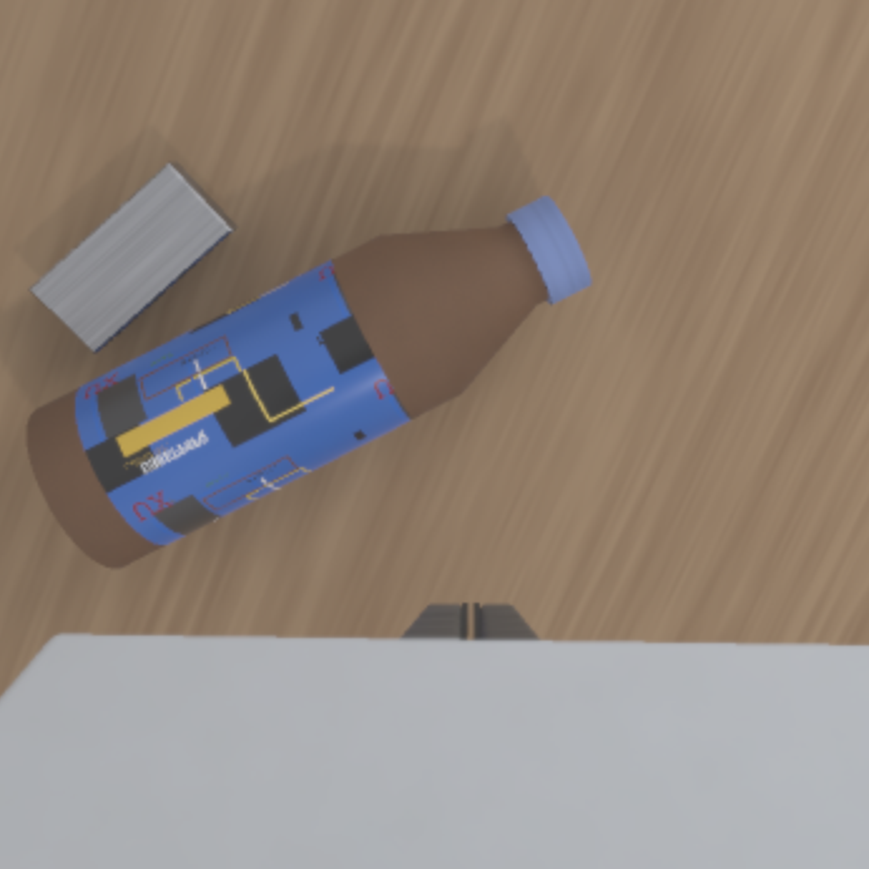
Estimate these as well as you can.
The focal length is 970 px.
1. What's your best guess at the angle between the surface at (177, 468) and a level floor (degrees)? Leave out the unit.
6
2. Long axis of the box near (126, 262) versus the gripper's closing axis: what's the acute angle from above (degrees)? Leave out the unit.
42
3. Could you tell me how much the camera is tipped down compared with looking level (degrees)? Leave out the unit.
73
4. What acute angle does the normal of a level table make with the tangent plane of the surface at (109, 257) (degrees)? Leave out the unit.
90
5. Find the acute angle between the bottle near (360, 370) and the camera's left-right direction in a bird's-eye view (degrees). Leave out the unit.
27
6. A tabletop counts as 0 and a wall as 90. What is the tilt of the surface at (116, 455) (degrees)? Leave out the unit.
17
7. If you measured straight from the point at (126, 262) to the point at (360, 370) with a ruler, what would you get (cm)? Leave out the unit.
8
